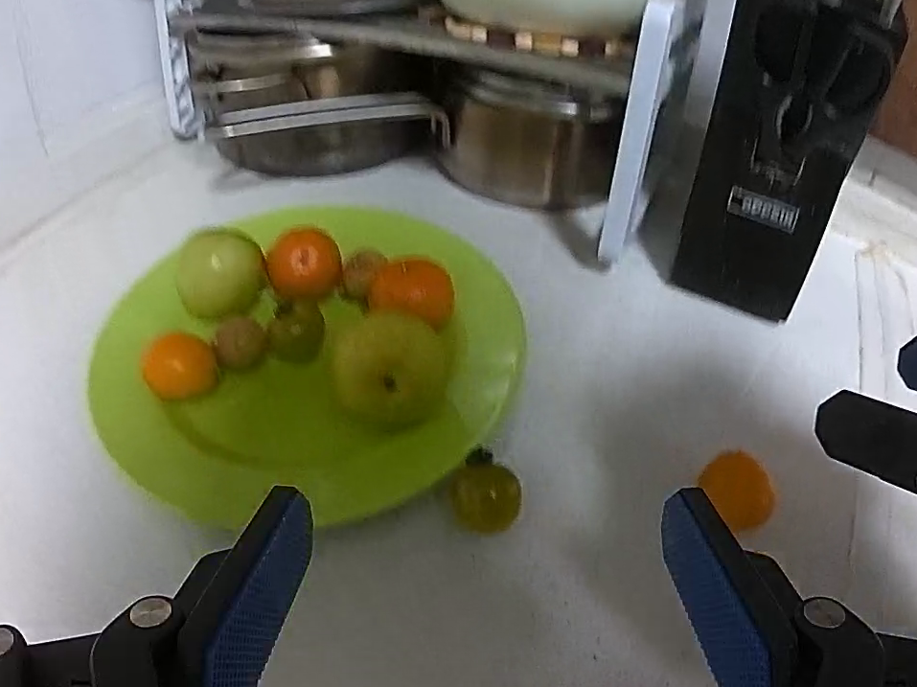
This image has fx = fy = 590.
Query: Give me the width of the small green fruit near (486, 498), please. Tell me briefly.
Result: 3 cm
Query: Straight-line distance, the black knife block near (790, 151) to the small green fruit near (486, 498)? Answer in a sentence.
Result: That's roughly 24 cm.
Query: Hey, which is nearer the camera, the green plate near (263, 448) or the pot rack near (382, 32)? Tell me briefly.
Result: Should be the green plate.
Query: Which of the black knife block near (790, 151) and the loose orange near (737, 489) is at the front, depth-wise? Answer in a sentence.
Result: Pretty sure it's the loose orange.
